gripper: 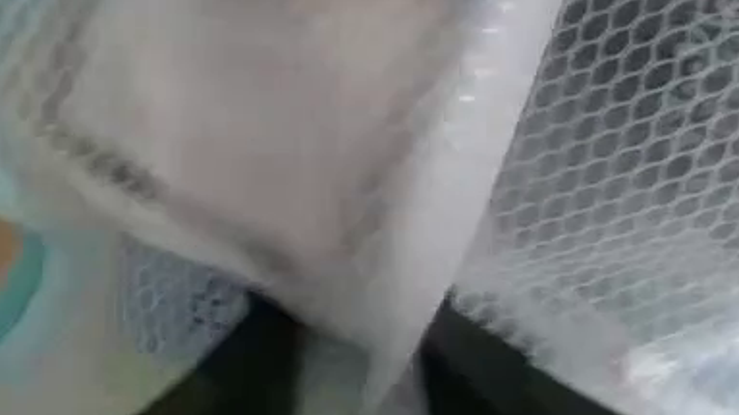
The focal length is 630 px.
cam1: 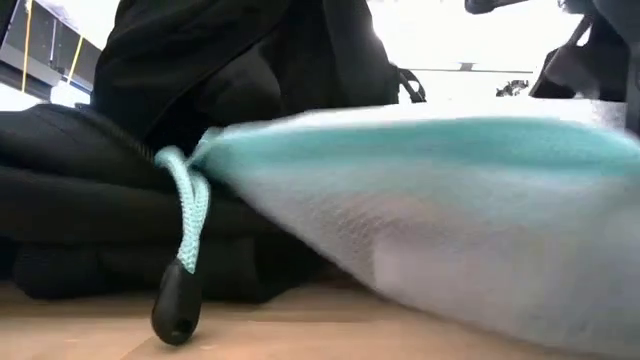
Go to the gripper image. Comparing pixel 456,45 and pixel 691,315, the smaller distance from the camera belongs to pixel 456,45.
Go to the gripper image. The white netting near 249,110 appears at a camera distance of 9.9 cm.
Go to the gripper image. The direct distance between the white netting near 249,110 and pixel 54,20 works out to 3.6 cm.
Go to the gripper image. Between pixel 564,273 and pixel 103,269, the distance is 8.0 cm.
